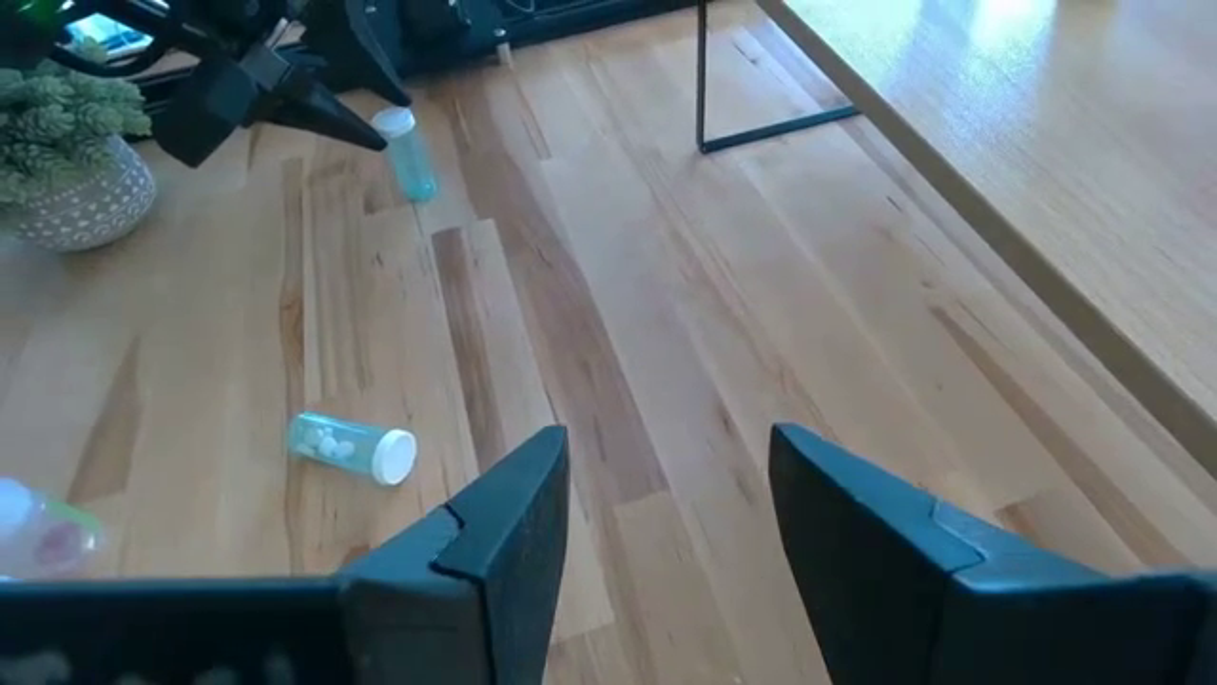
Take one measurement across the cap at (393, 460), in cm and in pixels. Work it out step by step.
Physical size ≈ 2.8 cm
Edges: (393, 430), (393, 484)
Size in the image = 484 - 430 = 54 px
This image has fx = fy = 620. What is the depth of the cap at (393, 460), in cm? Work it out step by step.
Depth = focal length * physical size / size in the image = 620 * 2.8 / 54 = 32.1 cm
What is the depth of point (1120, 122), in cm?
21.8
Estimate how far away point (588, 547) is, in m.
0.288
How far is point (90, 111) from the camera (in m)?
0.386
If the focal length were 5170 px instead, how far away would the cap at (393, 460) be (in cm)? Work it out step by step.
Depth = focal length * physical size / size in the image = 5170 * 2.8 / 54 = 268.1 cm
